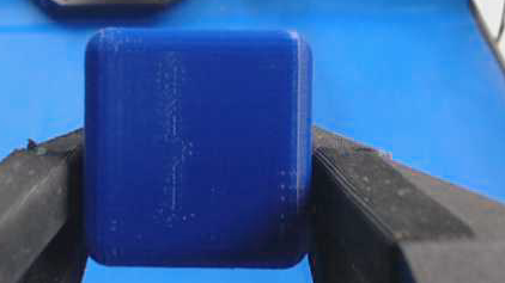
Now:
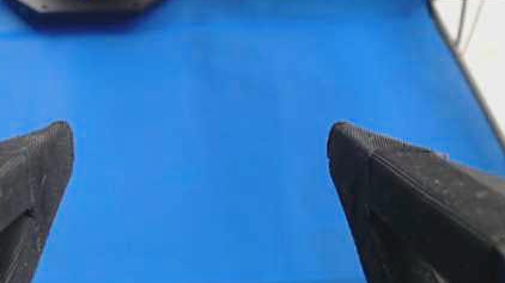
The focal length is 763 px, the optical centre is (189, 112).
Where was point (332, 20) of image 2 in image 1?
[367, 17]
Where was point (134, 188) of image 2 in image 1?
hidden
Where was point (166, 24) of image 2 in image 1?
[193, 18]
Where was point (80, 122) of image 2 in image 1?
hidden
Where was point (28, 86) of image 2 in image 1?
[47, 84]
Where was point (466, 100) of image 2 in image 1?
out of view
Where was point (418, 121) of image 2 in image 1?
[458, 129]
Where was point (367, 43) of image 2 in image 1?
[405, 42]
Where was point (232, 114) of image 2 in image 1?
hidden
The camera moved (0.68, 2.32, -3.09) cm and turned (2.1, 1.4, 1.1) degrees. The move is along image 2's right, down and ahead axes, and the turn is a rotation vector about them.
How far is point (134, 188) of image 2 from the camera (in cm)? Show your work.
Same point in image 1: hidden, so can't triangulate
Estimated depth ≈ 54.7 cm
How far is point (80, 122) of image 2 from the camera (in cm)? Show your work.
Same point in image 1: hidden, so can't triangulate
Estimated depth ≈ 59.3 cm
